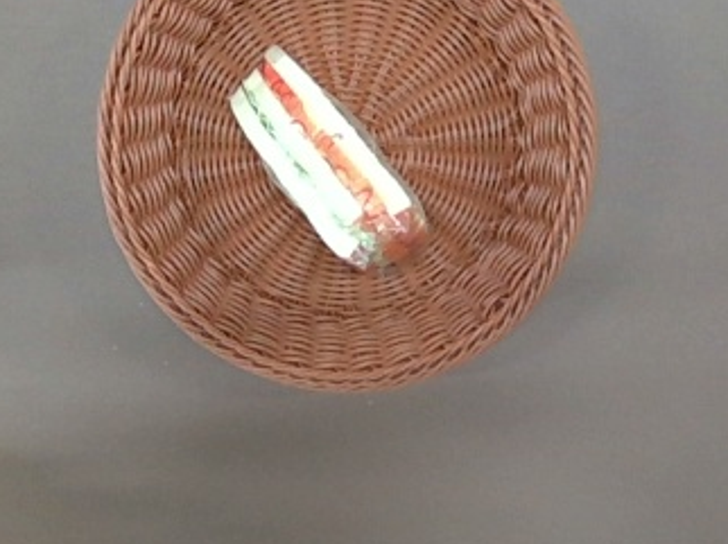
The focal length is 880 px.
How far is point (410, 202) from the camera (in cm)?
46.5
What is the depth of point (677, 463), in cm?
61.9
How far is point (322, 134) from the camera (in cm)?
49.1
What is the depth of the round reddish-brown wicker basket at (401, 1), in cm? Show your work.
Actual span ≈ 29.3 cm
Edges: (100, 137), (595, 137)
Span in pixels = 595 - 100 = 495 px
Distance = focal length · actual span / span in pixels = 880 · 29.3 / 495 = 52.1 cm
